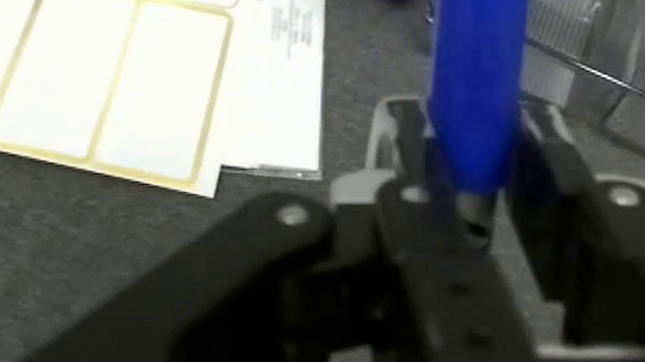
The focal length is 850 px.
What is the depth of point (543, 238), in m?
0.147
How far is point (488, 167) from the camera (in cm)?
15.8
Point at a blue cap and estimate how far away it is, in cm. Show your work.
Pixel: (480, 55)
Opposite edges: (432, 63), (522, 71)
Size in the image = √((522 - 432)² + (71 - 63)²) = 90 px
Real size ≈ 1.7 cm
Distance = focal length · real size / size in the image = 850 · 1.7 / 90 = 16.1 cm
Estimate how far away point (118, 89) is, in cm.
42.9
